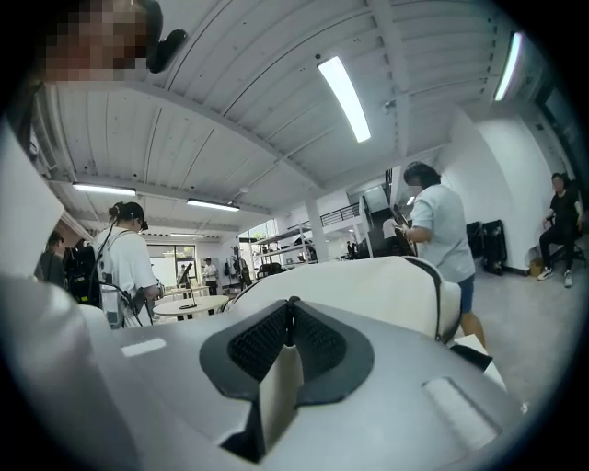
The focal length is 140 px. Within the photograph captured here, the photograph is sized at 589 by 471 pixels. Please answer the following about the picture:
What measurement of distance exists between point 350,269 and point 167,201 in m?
3.885

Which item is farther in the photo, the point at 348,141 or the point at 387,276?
the point at 348,141

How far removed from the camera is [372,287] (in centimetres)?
13.9

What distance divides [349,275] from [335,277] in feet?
0.063

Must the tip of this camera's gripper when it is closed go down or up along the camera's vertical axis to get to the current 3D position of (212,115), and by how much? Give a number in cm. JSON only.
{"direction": "up", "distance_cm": 139.3}

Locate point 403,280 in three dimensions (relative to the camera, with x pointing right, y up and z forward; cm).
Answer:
(12.3, -5.1, 12.5)

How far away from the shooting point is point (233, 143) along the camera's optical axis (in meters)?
1.706

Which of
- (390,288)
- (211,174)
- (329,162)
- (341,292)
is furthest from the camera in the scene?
(329,162)

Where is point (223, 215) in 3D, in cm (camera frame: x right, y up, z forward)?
(-216.3, 57.0, 399.9)

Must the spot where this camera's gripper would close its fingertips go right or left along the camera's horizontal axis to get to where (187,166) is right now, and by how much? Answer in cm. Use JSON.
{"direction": "left", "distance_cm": 176.9}

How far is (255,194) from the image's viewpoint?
3.279 m

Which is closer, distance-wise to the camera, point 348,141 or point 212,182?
point 348,141

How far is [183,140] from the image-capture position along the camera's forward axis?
4.494ft

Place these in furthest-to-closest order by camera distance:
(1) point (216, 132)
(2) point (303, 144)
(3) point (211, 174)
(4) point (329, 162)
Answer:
(4) point (329, 162) > (3) point (211, 174) > (2) point (303, 144) > (1) point (216, 132)

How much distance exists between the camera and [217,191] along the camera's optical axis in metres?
2.793

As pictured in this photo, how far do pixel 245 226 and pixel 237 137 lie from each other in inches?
140.60

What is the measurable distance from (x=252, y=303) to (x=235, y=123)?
2032mm

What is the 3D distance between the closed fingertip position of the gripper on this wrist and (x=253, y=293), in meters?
0.151

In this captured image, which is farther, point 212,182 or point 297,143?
point 212,182

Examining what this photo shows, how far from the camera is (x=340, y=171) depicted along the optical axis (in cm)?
294.1

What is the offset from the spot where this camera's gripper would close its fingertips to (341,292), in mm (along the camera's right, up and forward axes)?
(65, -17, 46)

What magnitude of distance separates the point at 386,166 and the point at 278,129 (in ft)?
7.639

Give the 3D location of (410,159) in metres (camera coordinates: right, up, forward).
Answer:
(2.518, 1.593, 2.198)

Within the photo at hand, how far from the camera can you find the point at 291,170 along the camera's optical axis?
7.626 feet

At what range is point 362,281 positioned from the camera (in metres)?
0.154

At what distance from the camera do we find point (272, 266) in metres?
2.923

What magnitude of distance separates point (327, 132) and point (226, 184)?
2143 mm
